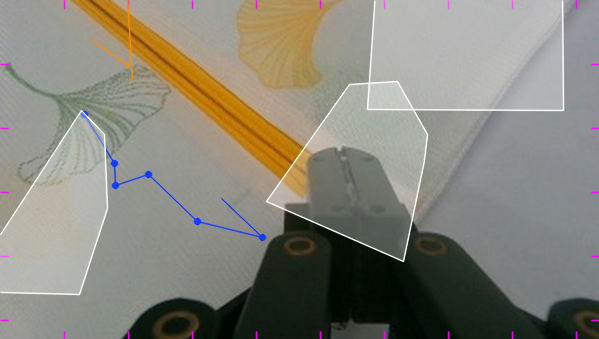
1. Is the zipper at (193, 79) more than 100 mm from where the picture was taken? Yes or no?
yes
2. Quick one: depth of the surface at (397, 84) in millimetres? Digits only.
125
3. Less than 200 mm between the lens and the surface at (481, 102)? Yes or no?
yes
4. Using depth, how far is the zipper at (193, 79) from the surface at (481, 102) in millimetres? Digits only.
98
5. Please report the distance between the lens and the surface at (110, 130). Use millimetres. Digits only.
139
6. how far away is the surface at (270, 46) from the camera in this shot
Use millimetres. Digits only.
140
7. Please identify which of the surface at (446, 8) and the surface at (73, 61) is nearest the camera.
surface at (446, 8)
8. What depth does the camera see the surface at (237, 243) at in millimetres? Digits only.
102
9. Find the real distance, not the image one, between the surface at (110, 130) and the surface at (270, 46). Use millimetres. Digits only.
63
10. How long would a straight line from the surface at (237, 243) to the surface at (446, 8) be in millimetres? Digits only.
98
